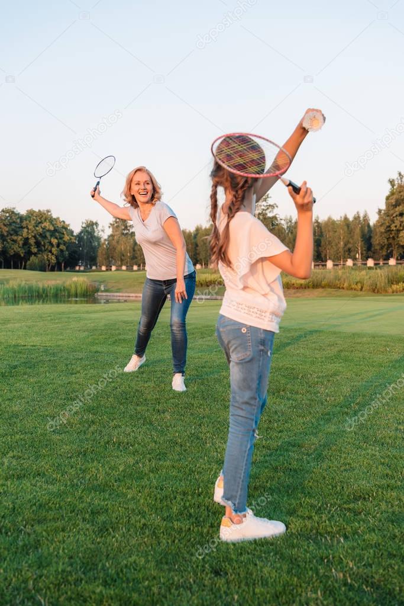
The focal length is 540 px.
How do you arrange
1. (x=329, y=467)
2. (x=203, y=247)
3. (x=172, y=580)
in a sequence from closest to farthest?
(x=172, y=580)
(x=329, y=467)
(x=203, y=247)

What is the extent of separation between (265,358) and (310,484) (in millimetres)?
1166

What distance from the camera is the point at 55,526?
2936 millimetres

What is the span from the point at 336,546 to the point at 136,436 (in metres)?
2.22

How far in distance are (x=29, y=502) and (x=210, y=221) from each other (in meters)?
1.97

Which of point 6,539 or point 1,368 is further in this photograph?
point 1,368

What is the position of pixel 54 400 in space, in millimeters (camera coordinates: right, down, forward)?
(-1557, 1027, 5723)

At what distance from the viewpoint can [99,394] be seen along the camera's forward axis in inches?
236

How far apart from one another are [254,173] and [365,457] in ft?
8.03

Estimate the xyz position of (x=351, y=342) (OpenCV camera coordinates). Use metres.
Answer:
(2.62, 0.69, 9.55)

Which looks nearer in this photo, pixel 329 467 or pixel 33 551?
pixel 33 551

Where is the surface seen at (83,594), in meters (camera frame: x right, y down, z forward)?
(-0.50, 1.24, 2.32)

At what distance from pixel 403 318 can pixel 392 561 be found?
11.5 meters

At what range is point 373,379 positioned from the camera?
6891mm

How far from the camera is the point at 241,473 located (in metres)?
2.92

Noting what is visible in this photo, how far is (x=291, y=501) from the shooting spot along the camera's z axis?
10.8 ft

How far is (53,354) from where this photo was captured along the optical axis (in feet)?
27.5

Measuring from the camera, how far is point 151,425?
193 inches

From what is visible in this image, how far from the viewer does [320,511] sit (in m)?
3.17

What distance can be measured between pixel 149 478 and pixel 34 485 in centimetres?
75

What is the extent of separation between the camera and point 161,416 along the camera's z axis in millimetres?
5160

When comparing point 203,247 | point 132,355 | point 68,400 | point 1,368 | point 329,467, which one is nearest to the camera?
point 329,467

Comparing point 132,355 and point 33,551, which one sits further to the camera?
point 132,355
